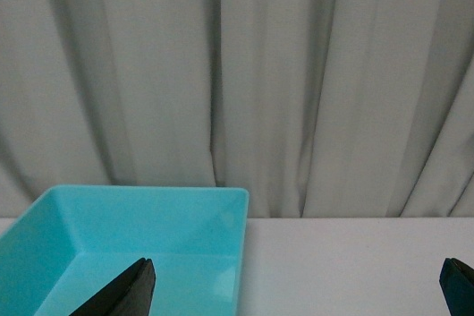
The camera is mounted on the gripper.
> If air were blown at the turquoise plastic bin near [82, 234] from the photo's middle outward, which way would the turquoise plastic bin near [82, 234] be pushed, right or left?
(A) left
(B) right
(A) left
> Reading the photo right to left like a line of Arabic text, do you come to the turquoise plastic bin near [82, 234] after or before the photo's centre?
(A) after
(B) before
(A) after
